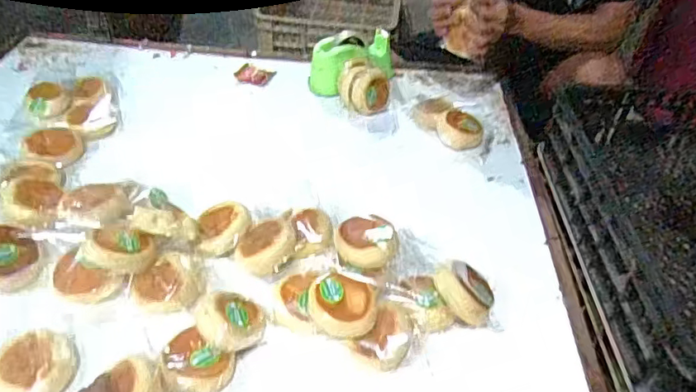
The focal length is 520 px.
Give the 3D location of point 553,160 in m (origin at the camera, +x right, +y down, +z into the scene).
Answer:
(0.402, -0.070, 1.018)

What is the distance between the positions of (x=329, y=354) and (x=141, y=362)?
0.23m

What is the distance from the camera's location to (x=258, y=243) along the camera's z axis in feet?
2.52

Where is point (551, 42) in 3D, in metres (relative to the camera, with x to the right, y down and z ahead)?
(0.464, -0.349, 1.185)

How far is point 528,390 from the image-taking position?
2.159 ft

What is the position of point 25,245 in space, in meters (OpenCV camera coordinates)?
(-0.462, 0.070, 0.745)

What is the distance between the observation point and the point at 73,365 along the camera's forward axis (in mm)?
645

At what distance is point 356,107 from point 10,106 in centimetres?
73.6

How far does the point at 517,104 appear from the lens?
1.19 metres

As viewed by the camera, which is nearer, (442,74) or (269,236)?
(269,236)

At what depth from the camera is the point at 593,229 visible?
32.18 inches

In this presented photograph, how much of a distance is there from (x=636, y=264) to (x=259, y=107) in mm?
809

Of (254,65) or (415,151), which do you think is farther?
(254,65)

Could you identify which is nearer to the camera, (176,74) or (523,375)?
(523,375)

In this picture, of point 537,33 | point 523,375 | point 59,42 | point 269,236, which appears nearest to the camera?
point 523,375

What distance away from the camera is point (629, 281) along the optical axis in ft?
2.27

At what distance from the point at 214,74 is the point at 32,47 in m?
0.50

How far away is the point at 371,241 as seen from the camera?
2.447 ft

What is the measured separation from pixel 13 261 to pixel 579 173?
90.1 centimetres

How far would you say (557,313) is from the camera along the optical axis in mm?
733

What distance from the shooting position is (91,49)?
1.34 metres

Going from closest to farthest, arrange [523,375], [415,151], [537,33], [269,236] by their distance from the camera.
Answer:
1. [523,375]
2. [269,236]
3. [415,151]
4. [537,33]

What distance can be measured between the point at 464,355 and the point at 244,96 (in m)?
0.77
